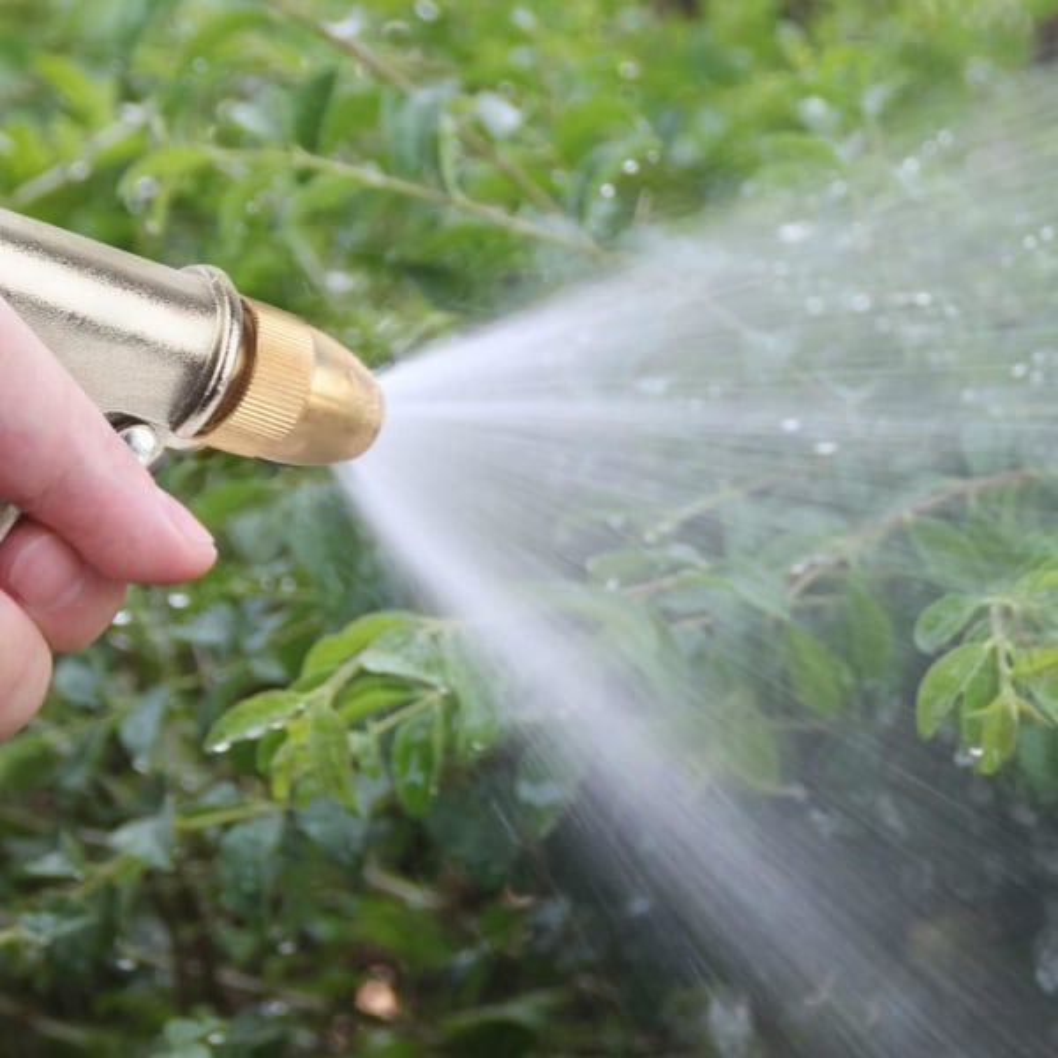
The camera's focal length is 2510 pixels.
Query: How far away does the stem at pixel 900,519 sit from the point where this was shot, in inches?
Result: 23.8 in
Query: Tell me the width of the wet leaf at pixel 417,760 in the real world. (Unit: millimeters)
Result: 12 mm
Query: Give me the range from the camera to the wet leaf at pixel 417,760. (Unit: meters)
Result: 0.581 m
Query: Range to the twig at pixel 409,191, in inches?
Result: 28.2 in
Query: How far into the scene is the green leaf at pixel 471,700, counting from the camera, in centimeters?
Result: 56.5 cm
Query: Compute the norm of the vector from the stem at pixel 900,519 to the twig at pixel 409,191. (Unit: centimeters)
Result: 19.1 cm
